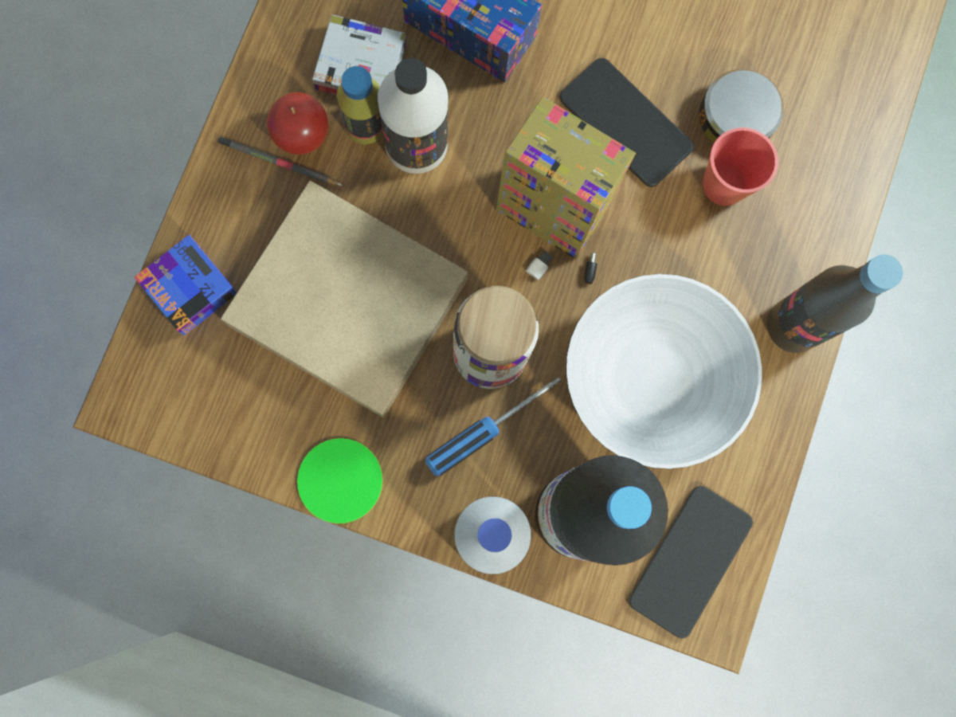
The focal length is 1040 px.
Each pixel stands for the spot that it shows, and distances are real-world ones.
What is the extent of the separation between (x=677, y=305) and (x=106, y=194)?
138.2 centimetres

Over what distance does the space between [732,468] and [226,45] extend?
4.899 feet

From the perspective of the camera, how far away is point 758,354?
1.03 m

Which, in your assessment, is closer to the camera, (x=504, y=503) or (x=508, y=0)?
(x=504, y=503)

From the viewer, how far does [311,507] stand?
1.05 meters

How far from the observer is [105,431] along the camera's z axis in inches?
41.90

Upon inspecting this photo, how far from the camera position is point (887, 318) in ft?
6.75

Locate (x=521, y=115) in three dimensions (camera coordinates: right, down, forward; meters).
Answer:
(0.047, -0.264, 1.134)

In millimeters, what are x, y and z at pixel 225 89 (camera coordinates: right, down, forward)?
(-274, -292, 1129)

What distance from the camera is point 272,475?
1.06m

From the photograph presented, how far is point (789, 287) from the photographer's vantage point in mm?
1111

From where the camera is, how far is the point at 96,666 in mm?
1453

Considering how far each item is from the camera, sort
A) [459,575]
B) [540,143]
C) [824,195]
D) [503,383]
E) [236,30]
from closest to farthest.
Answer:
[540,143] → [503,383] → [824,195] → [459,575] → [236,30]

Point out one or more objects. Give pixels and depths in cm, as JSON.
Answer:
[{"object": "bottle", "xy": [831, 303], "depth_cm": 94.6}, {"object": "plug", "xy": [539, 265], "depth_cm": 109.9}]

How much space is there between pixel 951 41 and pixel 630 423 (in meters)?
1.55

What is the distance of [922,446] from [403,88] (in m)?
1.48

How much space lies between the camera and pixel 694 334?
3.560ft

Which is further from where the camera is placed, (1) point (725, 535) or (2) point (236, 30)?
(2) point (236, 30)
